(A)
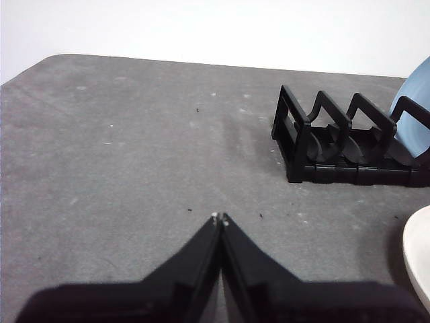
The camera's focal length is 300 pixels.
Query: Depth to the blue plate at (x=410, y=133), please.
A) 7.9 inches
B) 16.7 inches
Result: B
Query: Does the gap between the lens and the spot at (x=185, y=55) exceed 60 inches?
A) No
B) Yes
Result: A
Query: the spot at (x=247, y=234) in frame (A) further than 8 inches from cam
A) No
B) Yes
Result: B
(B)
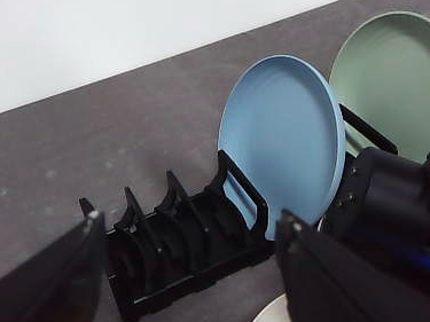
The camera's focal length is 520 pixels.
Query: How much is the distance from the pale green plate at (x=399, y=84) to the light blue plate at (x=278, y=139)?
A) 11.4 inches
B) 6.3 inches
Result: B
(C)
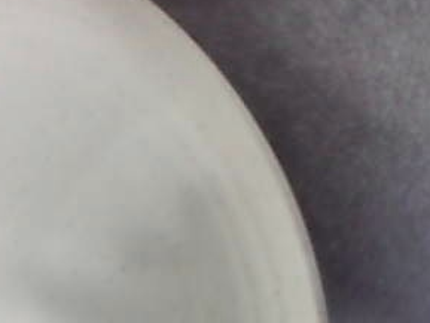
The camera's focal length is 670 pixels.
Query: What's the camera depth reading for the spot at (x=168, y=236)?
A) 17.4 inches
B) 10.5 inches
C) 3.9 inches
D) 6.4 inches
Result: D
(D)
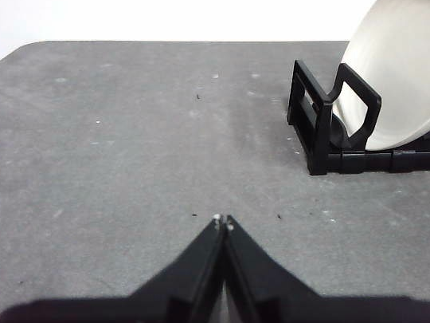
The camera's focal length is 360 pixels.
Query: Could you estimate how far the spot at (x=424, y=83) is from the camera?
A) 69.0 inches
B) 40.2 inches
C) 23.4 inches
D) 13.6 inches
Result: D
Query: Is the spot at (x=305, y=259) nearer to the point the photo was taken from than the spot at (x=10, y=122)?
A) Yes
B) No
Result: A
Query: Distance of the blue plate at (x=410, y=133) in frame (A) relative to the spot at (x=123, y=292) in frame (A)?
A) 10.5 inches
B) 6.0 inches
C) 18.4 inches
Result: C
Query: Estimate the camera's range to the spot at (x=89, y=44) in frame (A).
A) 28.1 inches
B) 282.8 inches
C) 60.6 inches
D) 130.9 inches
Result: A
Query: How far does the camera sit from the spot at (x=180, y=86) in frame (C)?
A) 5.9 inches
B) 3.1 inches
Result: A
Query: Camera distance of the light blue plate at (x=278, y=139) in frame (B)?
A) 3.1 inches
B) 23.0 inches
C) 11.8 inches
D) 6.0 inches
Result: B
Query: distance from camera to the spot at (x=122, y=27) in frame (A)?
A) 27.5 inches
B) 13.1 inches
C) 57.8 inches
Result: A
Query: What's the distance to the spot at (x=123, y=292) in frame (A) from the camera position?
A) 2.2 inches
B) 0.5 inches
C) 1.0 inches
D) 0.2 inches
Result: A
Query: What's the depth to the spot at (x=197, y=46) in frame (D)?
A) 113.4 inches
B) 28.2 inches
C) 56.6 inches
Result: B
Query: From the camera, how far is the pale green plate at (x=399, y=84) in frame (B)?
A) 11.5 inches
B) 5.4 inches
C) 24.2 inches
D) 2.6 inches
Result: C
